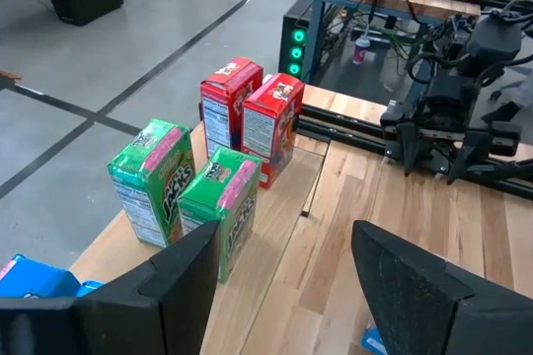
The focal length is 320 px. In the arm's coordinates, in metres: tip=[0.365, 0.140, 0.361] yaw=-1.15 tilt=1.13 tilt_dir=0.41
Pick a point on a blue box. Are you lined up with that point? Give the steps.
Blue box: at (28, 279)
Going straight down, the gripper lands: below the image
Gap right in the image ≈ -0.151 m
Gap up in the image ≈ 0.029 m
Image right, in the arm's axes = (cos(yaw), sin(yaw)) = (cos(-1.15), sin(-1.15)) = (0.408, -0.913)
Image up, in the arm's axes = (-sin(yaw), cos(yaw)) = (0.913, 0.408)
Move = gap right × image right + gap up × image up = -0.151 × (0.408, -0.913) + 0.029 × (0.913, 0.408) = (-0.035, 0.150) m
Target = tip + move = (0.365, 0.140) + (-0.035, 0.150) = (0.330, 0.290) m
Distance to move = √((-0.035)² + 0.150²) = 0.154 m
Lined up (within 0.02 m)? 0.154 ≥ 0.02, so no
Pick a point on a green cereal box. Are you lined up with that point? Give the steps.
Green cereal box: at (151, 169)
Going straight down, the gripper lands: below the image
Gap right in the image ≈ -0.100 m
Gap up in the image ≈ 0.130 m
Image right, in the arm's axes = (cos(yaw), sin(yaw)) = (cos(-1.15), sin(-1.15)) = (0.408, -0.913)
Image up, in the arm's axes = (-sin(yaw), cos(yaw)) = (0.913, 0.408)
Move = gap right × image right + gap up × image up = -0.100 × (0.408, -0.913) + 0.130 × (0.913, 0.408) = (0.078, 0.144) m
Target = tip + move = (0.365, 0.140) + (0.078, 0.144) = (0.443, 0.284) m
Distance to move = √(0.078² + 0.144²) = 0.164 m
Lined up (within 0.02 m)? 0.164 ≥ 0.02, so no
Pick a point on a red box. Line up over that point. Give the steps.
Red box: at (234, 82)
Going straight down, the gripper lands: below the image
Gap right in the image ≈ -0.039 m
Gap up in the image ≈ 0.263 m
Image right, in the arm's axes = (cos(yaw), sin(yaw)) = (cos(-1.15), sin(-1.15)) = (0.408, -0.913)
Image up, in the arm's axes = (-sin(yaw), cos(yaw)) = (0.913, 0.408)
Move = gap right × image right + gap up × image up = -0.039 × (0.408, -0.913) + 0.263 × (0.913, 0.408) = (0.224, 0.143) m
Target = tip + move = (0.365, 0.140) + (0.224, 0.143) = (0.589, 0.283) m
Distance to move = √(0.224² + 0.143²) = 0.266 m
Lined up before the move (within 0.02 m)? 0.266 ≥ 0.02, so no
